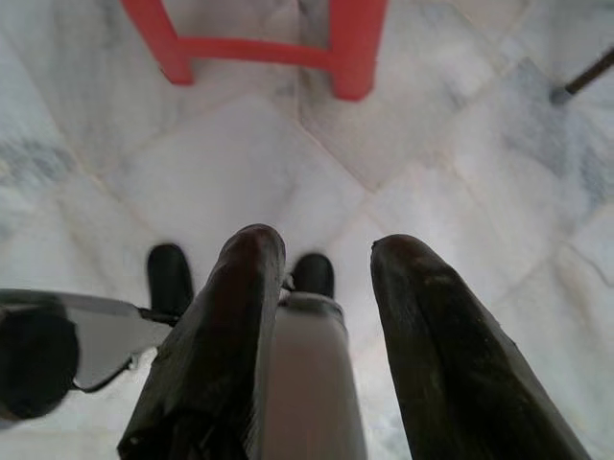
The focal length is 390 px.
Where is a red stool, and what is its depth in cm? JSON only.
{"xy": [357, 19], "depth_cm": 40.5}
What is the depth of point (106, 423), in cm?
66.7
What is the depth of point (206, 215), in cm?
64.7
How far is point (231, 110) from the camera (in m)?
0.640
